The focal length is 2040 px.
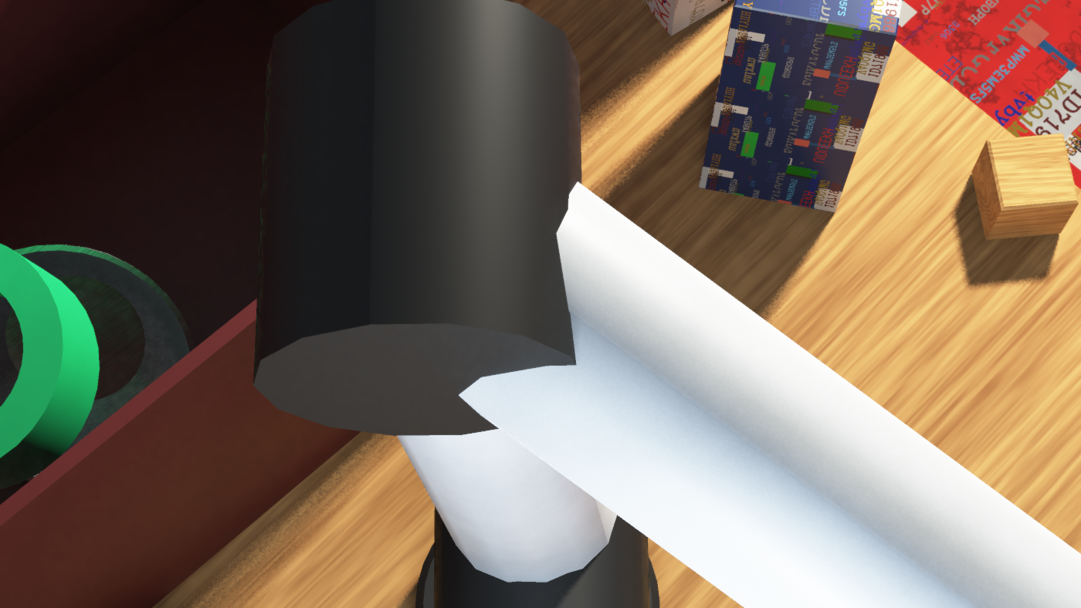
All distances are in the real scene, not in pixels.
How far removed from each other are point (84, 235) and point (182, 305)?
2.68 inches

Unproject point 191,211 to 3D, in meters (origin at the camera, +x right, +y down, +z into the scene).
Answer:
(-0.188, -0.050, 1.101)

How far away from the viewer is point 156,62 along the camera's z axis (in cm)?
113.5

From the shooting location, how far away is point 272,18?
3.763ft

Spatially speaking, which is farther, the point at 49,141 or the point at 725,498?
the point at 49,141

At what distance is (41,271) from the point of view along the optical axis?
940 millimetres

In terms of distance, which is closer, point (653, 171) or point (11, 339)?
point (11, 339)

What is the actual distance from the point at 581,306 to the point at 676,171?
580mm

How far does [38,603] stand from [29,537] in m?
0.074

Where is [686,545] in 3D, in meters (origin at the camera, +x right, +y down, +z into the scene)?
(0.040, 0.067, 0.565)

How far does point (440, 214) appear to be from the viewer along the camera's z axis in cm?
52.9

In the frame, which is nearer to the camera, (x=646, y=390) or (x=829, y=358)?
(x=646, y=390)

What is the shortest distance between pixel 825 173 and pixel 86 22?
1.306 feet

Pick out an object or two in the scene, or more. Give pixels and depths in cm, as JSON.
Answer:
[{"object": "box", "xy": [796, 97], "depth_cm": 100.0}]

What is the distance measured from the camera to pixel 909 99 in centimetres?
113.6

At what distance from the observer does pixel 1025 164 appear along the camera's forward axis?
1075 mm

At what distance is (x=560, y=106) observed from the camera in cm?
56.6

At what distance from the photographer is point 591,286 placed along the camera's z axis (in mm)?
548
